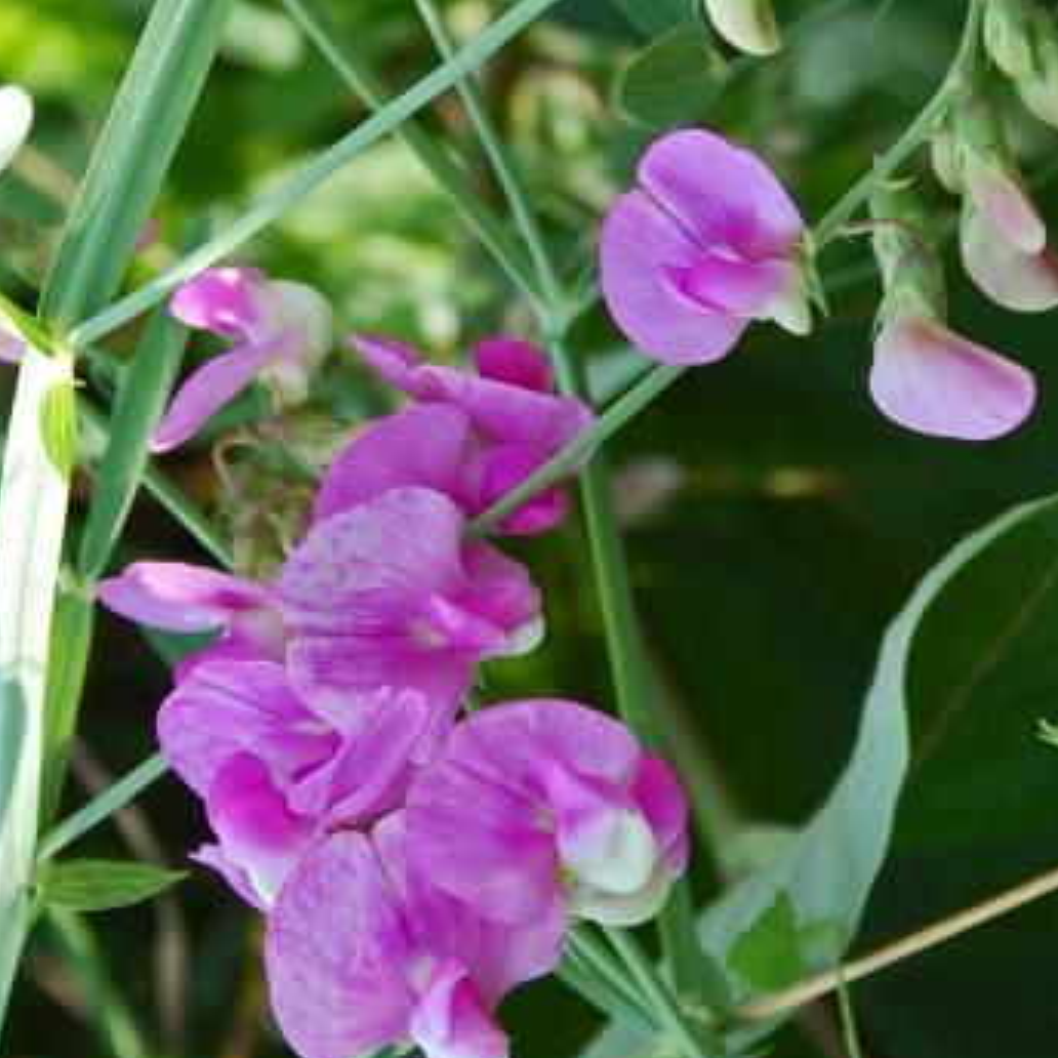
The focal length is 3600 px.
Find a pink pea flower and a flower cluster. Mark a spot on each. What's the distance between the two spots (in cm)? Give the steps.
Pink pea flower: at (395, 961), depth: about 29.3 cm
Flower cluster: at (398, 761), depth: about 28.5 cm
Offset in the image plane: about 1.7 cm
Depth offset = 29.3 - 28.5 = 0.8 cm
Straight-line distance = sqrt(offset in the image plane^2 + depth offset^2) = sqrt(1.7^2 + 0.8^2) = 1.9 cm
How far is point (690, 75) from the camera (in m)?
0.34
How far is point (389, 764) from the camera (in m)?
0.29
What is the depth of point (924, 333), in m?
0.29
